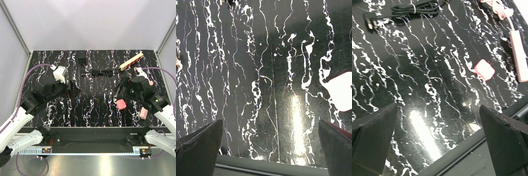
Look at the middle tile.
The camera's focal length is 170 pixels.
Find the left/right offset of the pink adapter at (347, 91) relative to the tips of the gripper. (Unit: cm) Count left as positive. -14.1
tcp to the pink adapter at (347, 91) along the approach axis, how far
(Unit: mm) 130
